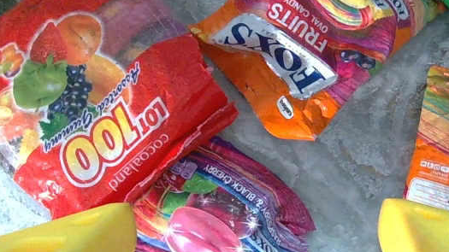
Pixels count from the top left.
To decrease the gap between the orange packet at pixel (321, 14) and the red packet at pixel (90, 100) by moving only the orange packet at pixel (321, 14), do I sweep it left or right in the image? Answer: Left
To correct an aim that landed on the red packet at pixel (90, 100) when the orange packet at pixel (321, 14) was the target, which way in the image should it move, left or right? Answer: Right
